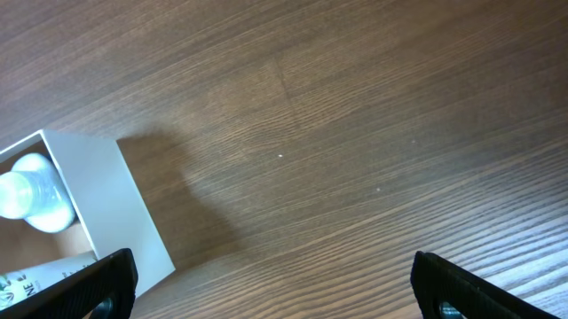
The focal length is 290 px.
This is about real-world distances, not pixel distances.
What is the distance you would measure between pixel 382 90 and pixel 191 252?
0.301 metres

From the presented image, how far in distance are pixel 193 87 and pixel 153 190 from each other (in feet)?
0.456

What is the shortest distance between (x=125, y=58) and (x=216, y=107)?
0.141 m

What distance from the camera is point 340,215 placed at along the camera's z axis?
1.100 ft

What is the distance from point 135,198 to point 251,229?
0.146 metres

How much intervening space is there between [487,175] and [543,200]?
0.207 ft

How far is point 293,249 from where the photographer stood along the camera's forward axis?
339mm

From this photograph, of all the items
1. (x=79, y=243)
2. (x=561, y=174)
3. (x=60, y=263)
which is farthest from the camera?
(x=79, y=243)

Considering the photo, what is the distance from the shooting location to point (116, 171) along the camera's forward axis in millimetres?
342

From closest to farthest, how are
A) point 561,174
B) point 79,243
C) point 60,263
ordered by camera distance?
point 60,263
point 561,174
point 79,243

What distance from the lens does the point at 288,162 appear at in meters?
0.344

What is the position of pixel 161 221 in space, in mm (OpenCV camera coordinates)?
(-149, 79, 359)

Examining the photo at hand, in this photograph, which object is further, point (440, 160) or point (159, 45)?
point (159, 45)

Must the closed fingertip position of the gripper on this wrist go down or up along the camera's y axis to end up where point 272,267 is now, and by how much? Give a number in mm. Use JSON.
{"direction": "down", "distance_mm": 94}

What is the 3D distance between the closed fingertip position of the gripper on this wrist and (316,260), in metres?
0.259

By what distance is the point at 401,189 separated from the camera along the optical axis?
1.079ft

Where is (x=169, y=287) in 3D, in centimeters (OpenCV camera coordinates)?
(-13.8, 16.0, 35.4)

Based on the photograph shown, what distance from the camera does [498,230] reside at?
12.44 inches

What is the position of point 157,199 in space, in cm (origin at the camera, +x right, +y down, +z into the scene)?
(-15.5, 5.2, 36.0)

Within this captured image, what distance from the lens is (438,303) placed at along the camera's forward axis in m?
0.083

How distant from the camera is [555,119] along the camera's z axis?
12.37 inches

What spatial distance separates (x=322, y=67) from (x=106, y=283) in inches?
12.53

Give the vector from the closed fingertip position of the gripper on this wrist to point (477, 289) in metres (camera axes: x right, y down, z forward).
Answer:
(0.046, -0.004, -0.028)

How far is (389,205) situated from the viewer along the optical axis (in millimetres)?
330

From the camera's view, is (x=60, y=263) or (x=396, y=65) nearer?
(x=60, y=263)

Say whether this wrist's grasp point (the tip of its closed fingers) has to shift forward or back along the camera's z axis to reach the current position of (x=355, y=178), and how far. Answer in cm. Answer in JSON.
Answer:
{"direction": "forward", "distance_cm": 24.0}

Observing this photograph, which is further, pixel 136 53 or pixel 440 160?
pixel 136 53
